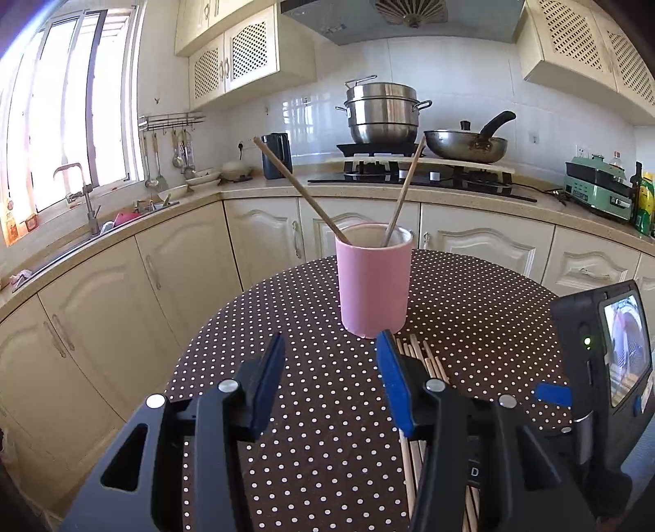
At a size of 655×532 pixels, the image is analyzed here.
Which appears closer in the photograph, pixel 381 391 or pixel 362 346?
pixel 381 391

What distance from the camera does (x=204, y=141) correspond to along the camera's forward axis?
1348 millimetres

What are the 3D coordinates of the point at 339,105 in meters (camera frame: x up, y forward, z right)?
(0.894, 1.126, 0.054)

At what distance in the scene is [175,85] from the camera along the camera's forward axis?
1.013 metres

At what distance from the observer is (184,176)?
1.295 metres

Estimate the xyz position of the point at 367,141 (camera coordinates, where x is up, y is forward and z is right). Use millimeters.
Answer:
(480, 821, 138)

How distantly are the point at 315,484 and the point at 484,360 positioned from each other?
20.6cm

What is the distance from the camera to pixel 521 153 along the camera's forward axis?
0.807 m

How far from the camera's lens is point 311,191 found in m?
0.781

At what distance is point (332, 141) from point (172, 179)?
3.210ft

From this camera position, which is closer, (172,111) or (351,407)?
(351,407)

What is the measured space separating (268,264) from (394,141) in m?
0.706

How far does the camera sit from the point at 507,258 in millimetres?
581

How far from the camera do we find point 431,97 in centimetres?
89.6

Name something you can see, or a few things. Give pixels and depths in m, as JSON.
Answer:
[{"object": "pink cup", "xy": [373, 282], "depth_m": 0.245}]

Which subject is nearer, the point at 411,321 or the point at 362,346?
the point at 362,346

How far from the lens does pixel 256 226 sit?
979 millimetres

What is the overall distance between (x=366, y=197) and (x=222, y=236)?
26.43 inches
